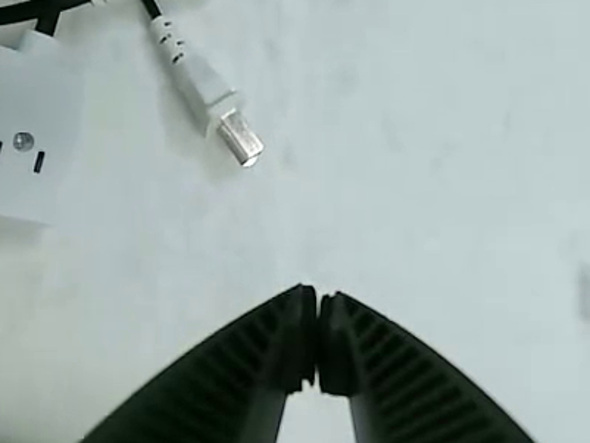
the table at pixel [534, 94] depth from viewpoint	228 millimetres
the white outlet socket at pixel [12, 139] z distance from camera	196 millimetres
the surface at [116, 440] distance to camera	91 millimetres
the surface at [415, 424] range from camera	92 millimetres
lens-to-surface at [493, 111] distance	228 millimetres
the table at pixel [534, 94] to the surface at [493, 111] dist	16 millimetres
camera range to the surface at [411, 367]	105 millimetres
